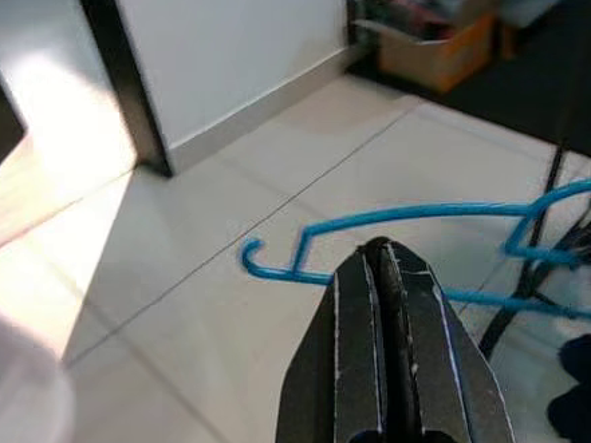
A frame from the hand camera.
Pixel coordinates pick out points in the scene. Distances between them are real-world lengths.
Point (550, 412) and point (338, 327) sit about 39 inches from each other.
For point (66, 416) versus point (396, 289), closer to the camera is point (396, 289).
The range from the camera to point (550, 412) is 37 inches.
